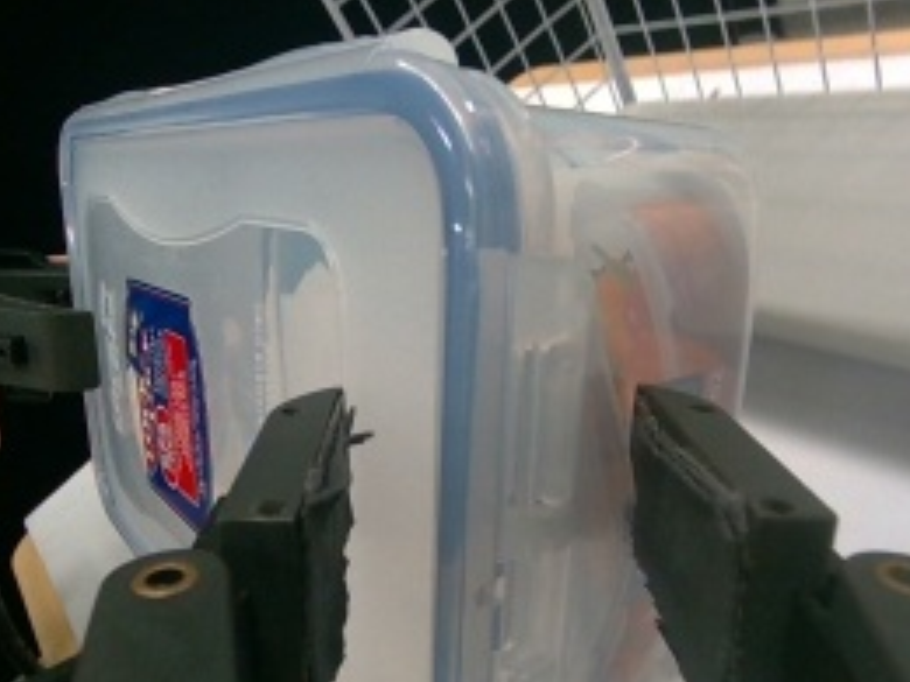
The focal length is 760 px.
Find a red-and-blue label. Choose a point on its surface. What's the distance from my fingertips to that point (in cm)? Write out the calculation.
Where the fingertips would meet: at (485, 449), depth ≈ 11.2 cm
Red-and-blue label: at (162, 327), depth ≈ 20.3 cm
Forward = object depth - fingertip depth = 20.3 - 11.2 = 9.1 cm
Right of the fingertips ≈ -7.9 cm
Down from the fingertips ≈ -2.7 cm
Straight-line distance = √(forward² + right² + down²) = √(9.1² + (-7.9)² + (-2.7)²) = 12.3 cm
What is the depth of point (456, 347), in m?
0.086
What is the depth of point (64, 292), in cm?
27.1
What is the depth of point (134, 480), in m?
0.247
